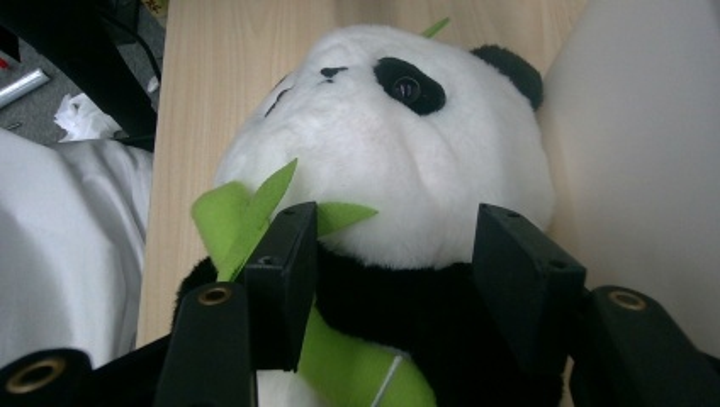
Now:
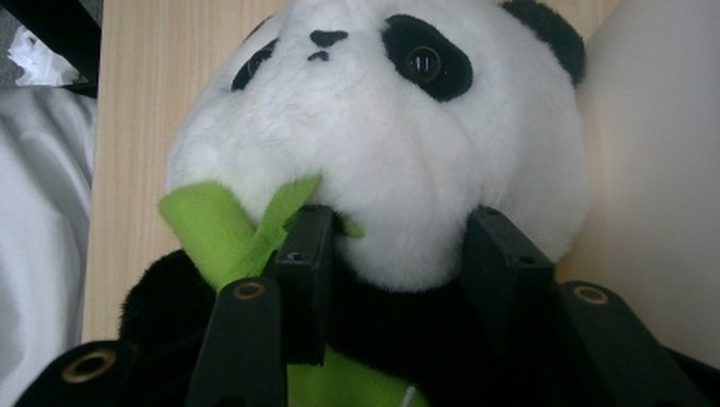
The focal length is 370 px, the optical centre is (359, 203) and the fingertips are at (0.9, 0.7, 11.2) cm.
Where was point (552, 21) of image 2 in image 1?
[513, 60]
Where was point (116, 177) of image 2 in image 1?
[168, 205]
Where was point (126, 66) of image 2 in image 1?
[178, 118]
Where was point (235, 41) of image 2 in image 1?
[264, 93]
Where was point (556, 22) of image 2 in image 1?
[516, 62]
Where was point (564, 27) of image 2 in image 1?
[523, 65]
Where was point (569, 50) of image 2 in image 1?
[528, 81]
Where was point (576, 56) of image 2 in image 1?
[535, 86]
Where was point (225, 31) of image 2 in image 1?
[257, 86]
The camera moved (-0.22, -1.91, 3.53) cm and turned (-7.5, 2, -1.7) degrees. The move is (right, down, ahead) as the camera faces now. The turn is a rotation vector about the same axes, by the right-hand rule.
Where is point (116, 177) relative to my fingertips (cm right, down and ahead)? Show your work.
Match in image 1: (168, 205)
Lens distortion: small
With the camera's turn undone = (168, 205) rotated by (7.5, -2, 1.7) degrees = (150, 150)
Disparity in x = 150 - 116 = 34 px
Pixels from centre = 150 - 359 = -209 px
Depth = (focal length · move right - pixels from centre · move ahead) / disparity = (370 · (-0.22) - (-209) · 3.53) / 34 = (-81.4 - (-737.77)) / 34 = 656.37 / 34 = 19.3 cm
Right of the camera = (x - centre x) · depth / focal length = (116 - 359) · 19.3 / 370 = -12.7 cm
Down from the camera = (y - centre y) · depth / focal length = (177 - 203) · 19.3 / 370 = -1.4 cm
Offset = (right, down, depth) - fingertips = (-12.7, -1.4, 19.3) - (0.9, 0.7, 11.2) = (-13.6, -2.1, 8.1) cm
Between the fingers? no
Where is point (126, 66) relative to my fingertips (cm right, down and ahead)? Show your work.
Match in image 1: (178, 118)
Lens distortion: small
With the camera's turn undone = (178, 118) rotated by (7.5, -2, 1.7) degrees = (157, 57)
Disparity in x = 157 - 126 = 31 px
Pixels from centre = 157 - 359 = -202 px
Depth = (focal length · move right - pixels from centre · move ahead) / disparity = (370 · (-0.22) - (-202) · 3.53) / 31 = (-81.4 - (-713.06)) / 31 = 631.66 / 31 = 20.4 cm
Right of the camera ≈ -13.0 cm
Down from the camera ≈ -7.6 cm
Offset = (right, down, depth) - fingertips = (-13.0, -7.6, 20.4) - (0.9, 0.7, 11.2) = (-13.9, -8.3, 9.2) cm
Between the fingers? no
